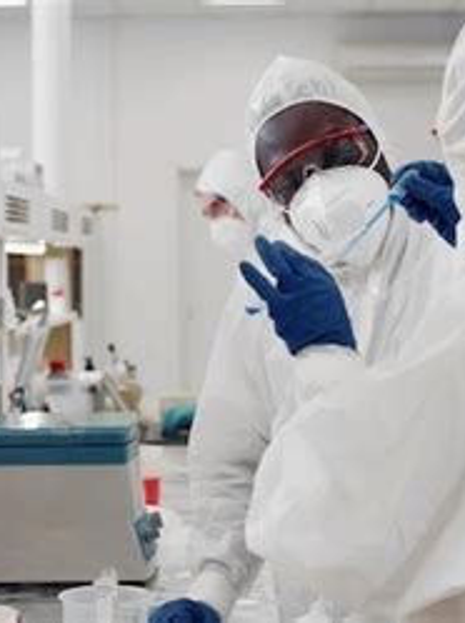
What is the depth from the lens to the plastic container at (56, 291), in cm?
580.9
